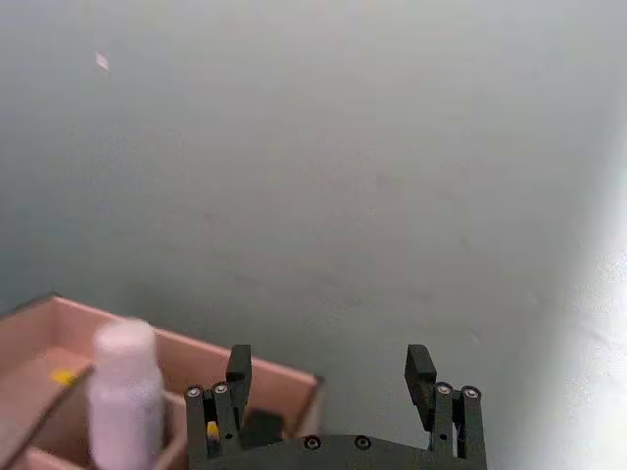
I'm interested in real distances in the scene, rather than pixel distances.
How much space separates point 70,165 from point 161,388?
1.030 ft

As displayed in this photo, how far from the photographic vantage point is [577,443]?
13.95 inches

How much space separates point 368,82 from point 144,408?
11.64 inches

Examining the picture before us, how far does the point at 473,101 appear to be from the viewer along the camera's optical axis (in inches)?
12.06

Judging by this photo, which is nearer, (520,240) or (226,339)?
(520,240)

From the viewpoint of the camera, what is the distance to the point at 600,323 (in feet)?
1.064

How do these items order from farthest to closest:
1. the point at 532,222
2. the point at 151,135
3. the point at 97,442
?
the point at 151,135 → the point at 532,222 → the point at 97,442

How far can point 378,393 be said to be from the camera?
0.400m

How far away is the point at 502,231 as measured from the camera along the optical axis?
0.327 meters

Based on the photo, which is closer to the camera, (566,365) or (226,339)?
(566,365)

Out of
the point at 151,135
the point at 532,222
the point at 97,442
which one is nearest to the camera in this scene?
the point at 97,442

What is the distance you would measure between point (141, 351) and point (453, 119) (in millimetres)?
286

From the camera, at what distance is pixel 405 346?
379 millimetres

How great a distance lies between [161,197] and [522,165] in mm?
349

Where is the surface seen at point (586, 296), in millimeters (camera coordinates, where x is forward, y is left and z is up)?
(322, -232, -51)

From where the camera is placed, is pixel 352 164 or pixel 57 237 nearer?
pixel 352 164

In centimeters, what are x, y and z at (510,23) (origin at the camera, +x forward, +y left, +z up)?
(28.5, -14.9, 15.8)

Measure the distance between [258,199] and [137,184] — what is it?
0.470 feet

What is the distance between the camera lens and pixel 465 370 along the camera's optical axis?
0.368m

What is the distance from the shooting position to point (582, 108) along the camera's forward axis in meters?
0.287

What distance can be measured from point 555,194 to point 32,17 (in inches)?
21.02

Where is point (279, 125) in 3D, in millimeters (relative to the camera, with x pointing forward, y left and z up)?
(357, 29, 101)

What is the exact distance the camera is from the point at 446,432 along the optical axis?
118 millimetres
